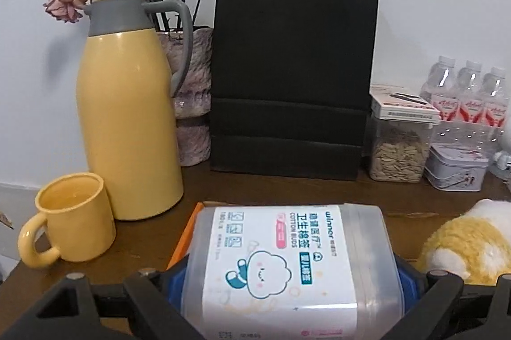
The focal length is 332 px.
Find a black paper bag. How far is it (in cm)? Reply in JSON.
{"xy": [293, 78], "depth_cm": 49.6}
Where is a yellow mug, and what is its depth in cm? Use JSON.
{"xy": [71, 219], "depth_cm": 30.4}
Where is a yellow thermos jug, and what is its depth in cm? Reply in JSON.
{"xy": [128, 123], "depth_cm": 36.4}
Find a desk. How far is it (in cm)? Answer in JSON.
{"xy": [449, 199], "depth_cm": 52.3}
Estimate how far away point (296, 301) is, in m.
0.11
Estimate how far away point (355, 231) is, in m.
0.13
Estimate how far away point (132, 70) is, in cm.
34.7
